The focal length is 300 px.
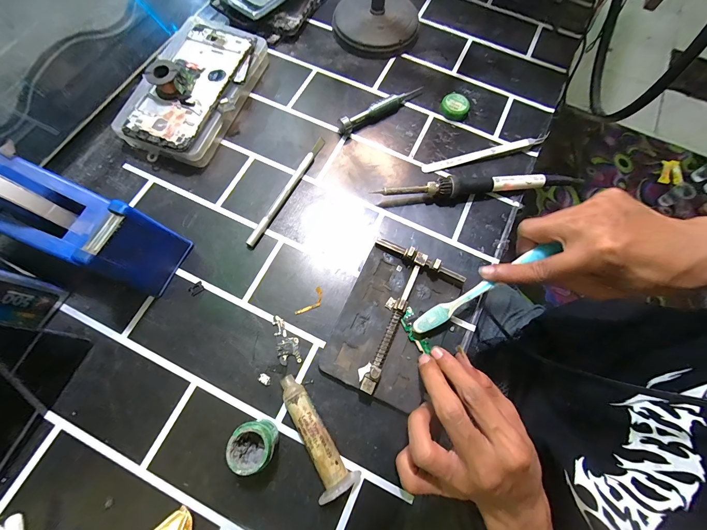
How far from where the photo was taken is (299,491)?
0.733ft

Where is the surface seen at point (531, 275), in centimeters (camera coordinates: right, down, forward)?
(14.1, 0.8, 23.6)

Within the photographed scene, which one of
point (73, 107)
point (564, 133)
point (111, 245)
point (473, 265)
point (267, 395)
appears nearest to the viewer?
point (111, 245)

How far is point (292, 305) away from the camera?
0.878 feet

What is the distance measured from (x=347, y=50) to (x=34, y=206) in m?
0.35

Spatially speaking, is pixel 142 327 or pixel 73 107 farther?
pixel 73 107

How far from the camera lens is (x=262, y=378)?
24.5 cm

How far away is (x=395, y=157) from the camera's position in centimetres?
32.3

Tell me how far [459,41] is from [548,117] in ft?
0.49

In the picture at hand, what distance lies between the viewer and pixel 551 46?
412 mm

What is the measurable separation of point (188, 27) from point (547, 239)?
428mm

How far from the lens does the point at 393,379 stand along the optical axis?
9.64 inches

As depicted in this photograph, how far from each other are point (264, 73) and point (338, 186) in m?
0.18

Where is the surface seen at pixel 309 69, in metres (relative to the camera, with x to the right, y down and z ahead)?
(-0.054, -0.236, 0.361)

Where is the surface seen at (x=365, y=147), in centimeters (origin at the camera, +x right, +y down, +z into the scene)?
(1.3, -12.7, 32.3)

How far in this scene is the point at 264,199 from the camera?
301mm

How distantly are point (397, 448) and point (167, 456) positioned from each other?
0.575 ft

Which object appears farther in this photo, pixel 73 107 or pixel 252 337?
pixel 73 107

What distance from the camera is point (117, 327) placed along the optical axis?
10.20 inches

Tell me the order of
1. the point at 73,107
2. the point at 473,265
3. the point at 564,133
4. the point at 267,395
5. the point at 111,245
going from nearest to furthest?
the point at 111,245, the point at 267,395, the point at 473,265, the point at 73,107, the point at 564,133

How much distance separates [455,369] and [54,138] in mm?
455

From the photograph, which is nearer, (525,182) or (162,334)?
(162,334)

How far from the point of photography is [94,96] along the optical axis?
328 millimetres
